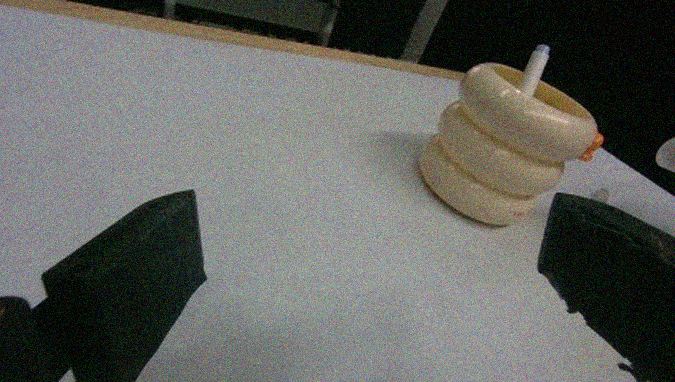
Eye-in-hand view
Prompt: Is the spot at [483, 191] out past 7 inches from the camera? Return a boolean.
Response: true

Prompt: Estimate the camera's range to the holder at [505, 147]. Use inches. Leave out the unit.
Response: 9.4

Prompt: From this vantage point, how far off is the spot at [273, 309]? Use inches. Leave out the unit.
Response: 6.4

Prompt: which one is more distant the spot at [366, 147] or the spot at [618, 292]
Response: spot at [366, 147]

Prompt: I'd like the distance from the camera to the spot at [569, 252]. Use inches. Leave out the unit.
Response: 3.0

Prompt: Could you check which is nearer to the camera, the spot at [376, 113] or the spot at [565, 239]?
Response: spot at [565, 239]

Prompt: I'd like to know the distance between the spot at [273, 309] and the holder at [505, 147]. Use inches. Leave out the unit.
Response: 7.4

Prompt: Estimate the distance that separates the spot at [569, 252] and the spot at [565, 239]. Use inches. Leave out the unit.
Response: 0.1

